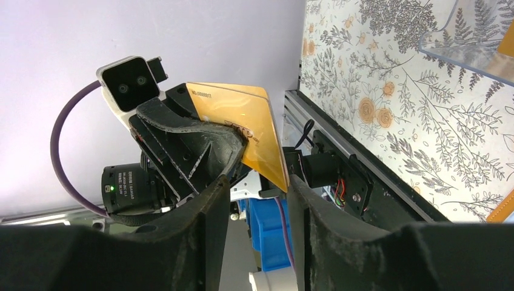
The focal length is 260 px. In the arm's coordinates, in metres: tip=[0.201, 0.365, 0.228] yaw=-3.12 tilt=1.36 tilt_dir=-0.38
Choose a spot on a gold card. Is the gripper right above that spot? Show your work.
Gold card: pixel (236, 108)
Spot straight below the gripper: (270, 178)
Error right in the image ≈ -0.014 m
Error up in the image ≈ 0.038 m
Image right, in the arm's axes = (cos(yaw), sin(yaw)) = (cos(-3.12), sin(-3.12)) = (-1.000, -0.022)
Image up, in the arm's axes = (-sin(yaw), cos(yaw)) = (0.022, -1.000)
Move = error right × image right + error up × image up = -0.014 × (-1.000, -0.022) + 0.038 × (0.022, -1.000) = (0.015, -0.038) m
Target = tip + move = (0.201, 0.365) + (0.015, -0.038) = (0.216, 0.327) m
Distance to move = √(0.015² + (-0.038)²) = 0.041 m
Lined up (within 0.02 m)? 0.041 ≥ 0.02, so no
